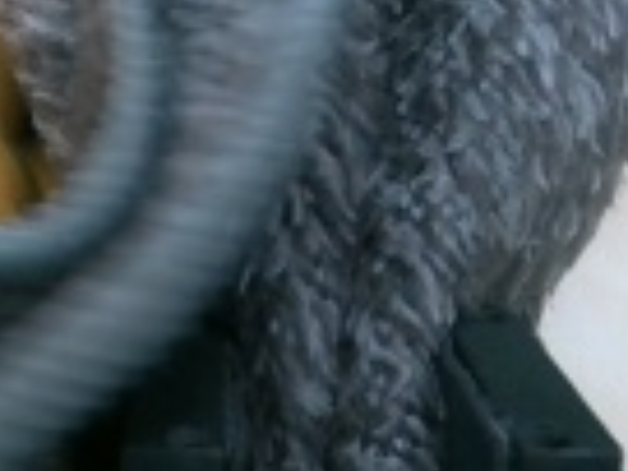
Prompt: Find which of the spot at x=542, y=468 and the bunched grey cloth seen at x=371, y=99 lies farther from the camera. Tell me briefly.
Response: The bunched grey cloth seen at x=371, y=99, it's more distant.

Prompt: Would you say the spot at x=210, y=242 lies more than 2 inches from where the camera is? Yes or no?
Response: Yes

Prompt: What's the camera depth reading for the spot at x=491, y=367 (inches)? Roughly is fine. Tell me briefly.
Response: The camera is 3 inches from the spot at x=491, y=367.

